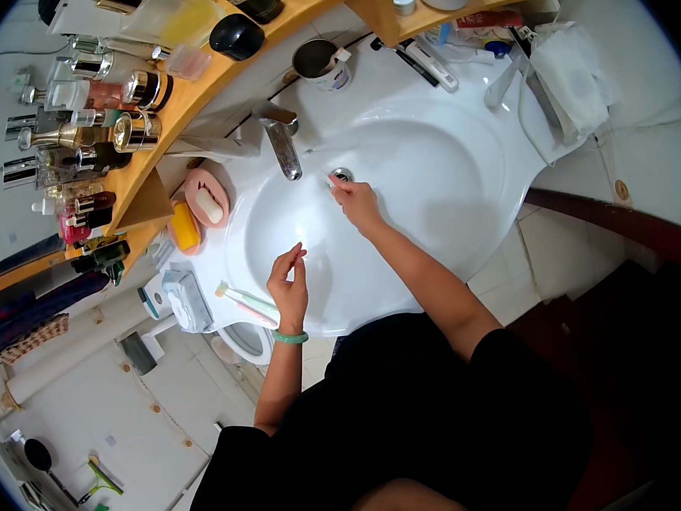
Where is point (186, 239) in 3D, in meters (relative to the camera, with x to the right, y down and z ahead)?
(-0.378, -0.040, 0.564)

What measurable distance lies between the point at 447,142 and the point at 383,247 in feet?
0.770

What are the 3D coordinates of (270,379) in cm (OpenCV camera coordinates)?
(-12.1, 21.8, 41.0)

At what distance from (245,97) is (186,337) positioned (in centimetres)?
160.0

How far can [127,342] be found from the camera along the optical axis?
3.455ft

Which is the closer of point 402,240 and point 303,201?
point 402,240

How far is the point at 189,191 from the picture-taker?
526mm

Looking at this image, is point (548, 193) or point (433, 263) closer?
point (433, 263)

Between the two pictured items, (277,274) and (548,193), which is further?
(548,193)

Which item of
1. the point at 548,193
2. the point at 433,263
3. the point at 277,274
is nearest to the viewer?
the point at 433,263

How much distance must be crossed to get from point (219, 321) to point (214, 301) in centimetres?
7.2

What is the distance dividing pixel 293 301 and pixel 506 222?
0.424m

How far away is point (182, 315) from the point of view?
24.69 inches

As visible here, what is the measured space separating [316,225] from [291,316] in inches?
11.13

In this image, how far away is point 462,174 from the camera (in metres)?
0.433

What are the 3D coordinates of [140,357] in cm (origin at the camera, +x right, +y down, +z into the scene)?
(-112.2, 59.0, 107.8)

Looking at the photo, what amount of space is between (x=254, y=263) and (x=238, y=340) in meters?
0.955

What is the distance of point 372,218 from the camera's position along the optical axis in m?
0.436

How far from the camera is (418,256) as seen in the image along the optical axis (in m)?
0.399

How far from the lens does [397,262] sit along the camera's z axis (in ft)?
1.344

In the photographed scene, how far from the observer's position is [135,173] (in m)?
0.212

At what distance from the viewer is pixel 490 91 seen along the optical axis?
0.330 meters

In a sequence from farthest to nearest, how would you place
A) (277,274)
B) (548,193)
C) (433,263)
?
(548,193) > (277,274) > (433,263)
